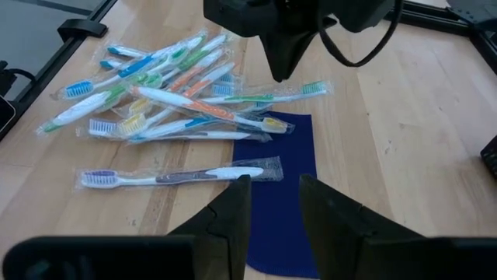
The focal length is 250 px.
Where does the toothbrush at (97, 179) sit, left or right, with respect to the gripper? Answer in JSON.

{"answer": "left"}

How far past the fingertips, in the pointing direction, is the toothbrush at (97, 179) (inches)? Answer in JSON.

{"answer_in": 4.5}

